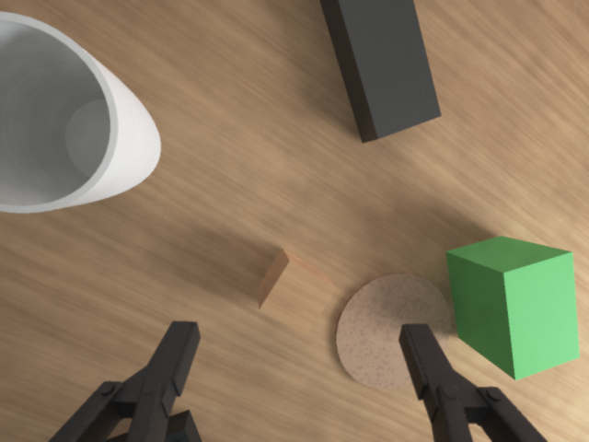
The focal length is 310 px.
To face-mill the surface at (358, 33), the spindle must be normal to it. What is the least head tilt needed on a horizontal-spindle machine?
About 90 degrees.
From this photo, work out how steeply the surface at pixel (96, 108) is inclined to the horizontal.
About 0 degrees.
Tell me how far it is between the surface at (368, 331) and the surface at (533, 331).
About 11cm.
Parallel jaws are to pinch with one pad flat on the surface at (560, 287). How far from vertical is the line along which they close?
About 0 degrees.
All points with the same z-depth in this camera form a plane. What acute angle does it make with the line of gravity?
About 78 degrees.
